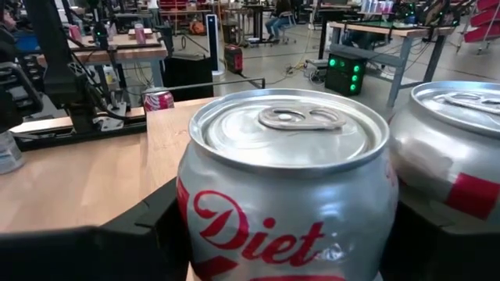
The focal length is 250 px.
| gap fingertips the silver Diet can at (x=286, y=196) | 5.4 centimeters |
